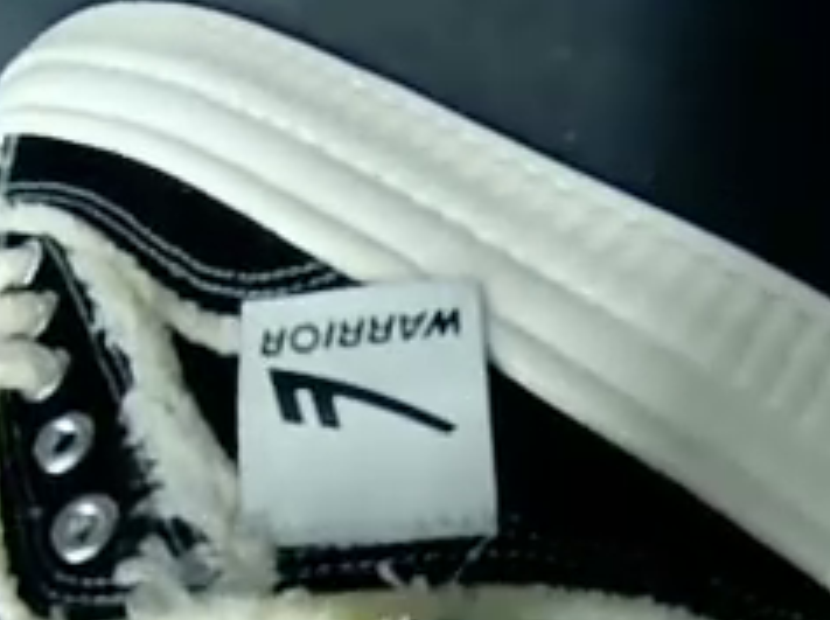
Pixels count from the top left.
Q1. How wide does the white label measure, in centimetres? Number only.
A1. 3.4

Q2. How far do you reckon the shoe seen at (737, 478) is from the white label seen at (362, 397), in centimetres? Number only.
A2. 4.9

